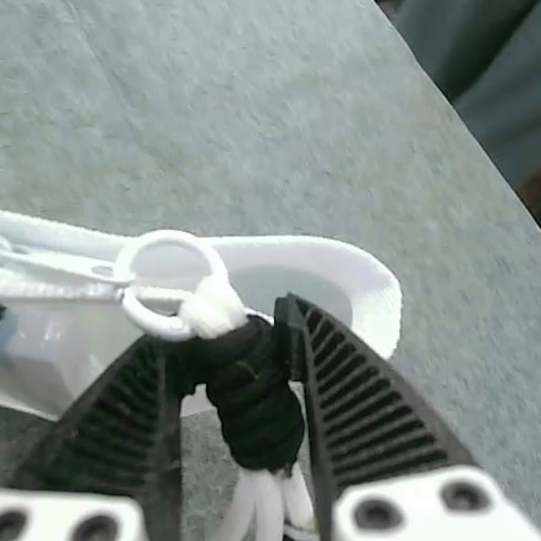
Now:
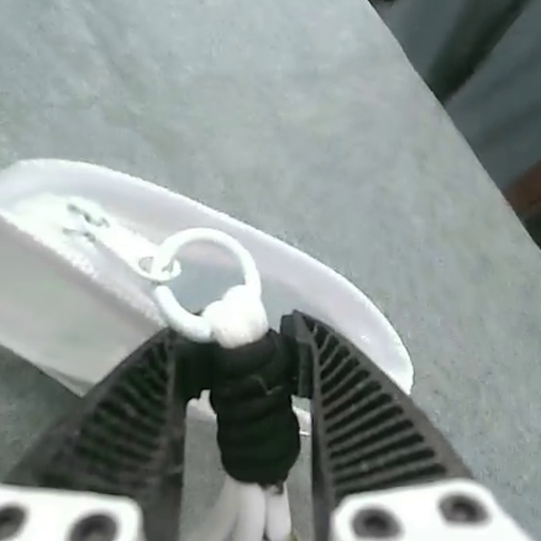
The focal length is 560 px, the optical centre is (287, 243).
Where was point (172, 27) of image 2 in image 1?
[172, 37]
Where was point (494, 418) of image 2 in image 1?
[517, 426]
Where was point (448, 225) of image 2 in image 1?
[462, 228]
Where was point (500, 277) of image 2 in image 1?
[517, 280]
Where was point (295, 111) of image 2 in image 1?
[301, 118]
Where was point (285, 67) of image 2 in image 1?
[289, 72]
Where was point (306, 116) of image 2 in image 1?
[313, 122]
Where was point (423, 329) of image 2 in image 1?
[440, 337]
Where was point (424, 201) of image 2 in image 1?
[436, 205]
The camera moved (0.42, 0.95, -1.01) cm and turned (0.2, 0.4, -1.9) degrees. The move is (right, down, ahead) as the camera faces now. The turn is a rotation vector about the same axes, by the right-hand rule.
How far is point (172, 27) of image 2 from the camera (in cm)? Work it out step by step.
Match in image 1: (172, 37)
Lens distortion: small
Without the rotation = (172, 37) rotated by (-0.2, -0.4, 1.9) degrees = (175, 35)
Parallax in y = 35 - 27 = 8 px, too small to triangulate
Depth: about 43.3 cm
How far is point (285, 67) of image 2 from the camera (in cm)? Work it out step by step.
Match in image 1: (289, 72)
Lens distortion: small
Without the rotation = (289, 72) rotated by (-0.2, -0.4, 1.9) degrees = (291, 74)
Parallax in y = 74 - 67 = 7 px, too small to triangulate
Depth: about 46.2 cm
